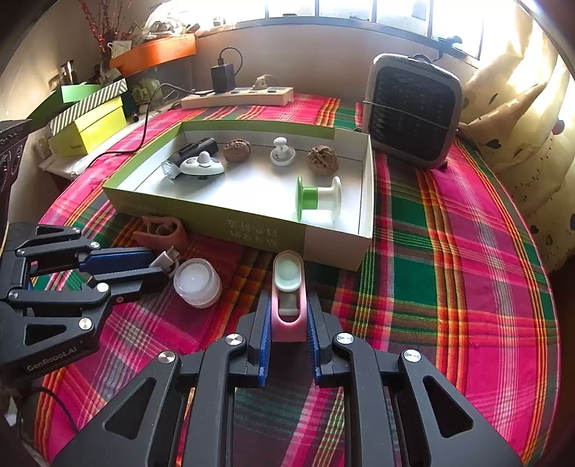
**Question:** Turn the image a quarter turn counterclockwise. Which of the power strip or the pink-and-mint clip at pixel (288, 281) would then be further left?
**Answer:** the power strip

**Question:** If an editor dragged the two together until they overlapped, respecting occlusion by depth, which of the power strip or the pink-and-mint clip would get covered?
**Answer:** the power strip

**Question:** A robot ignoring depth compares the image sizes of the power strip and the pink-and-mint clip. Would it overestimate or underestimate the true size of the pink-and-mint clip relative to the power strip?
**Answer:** overestimate

